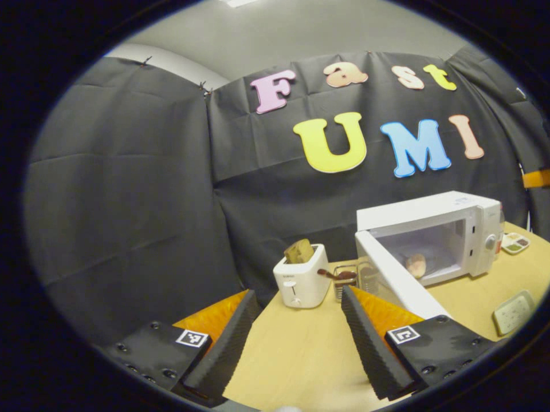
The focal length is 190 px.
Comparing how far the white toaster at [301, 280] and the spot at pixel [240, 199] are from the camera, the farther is the spot at pixel [240, 199].
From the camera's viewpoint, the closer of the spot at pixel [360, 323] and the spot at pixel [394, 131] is the spot at pixel [360, 323].
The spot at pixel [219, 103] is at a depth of 98.9cm.
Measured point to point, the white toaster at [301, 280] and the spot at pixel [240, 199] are 59.2cm apart.
